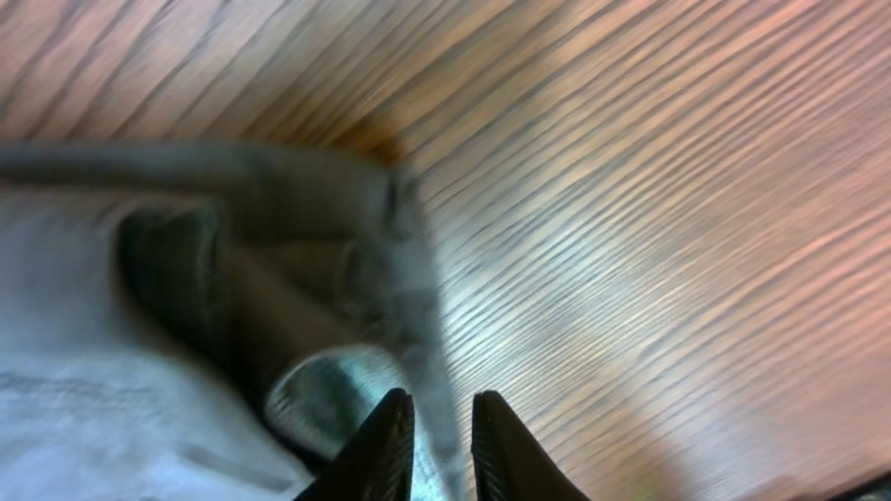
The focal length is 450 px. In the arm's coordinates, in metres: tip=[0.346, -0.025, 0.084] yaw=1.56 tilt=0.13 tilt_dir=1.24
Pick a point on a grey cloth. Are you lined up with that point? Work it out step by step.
Grey cloth: at (217, 265)
Going straight down, the gripper lands at: (413, 235)
Gap right in the image: about -0.068 m
Gap up in the image: about -0.001 m
Image right, in the arm's axes = (cos(yaw), sin(yaw)) = (cos(1.56), sin(1.56)) = (0.011, 1.000)
Image up, in the arm's axes = (-sin(yaw), cos(yaw)) = (-1.000, 0.011)
Move = gap right * image right + gap up * image up = -0.068 * (0.011, 1.000) + (-0.001) * (-1.000, 0.011) = (0.000, -0.068) m
Goal = tip + move = (0.346, -0.025) + (0.000, -0.068) = (0.346, -0.093) m
Distance to move = sqrt(0.000^2 + (-0.068)^2) = 0.068 m
Lined up (within 0.02 m)? 0.068 >= 0.02, so no
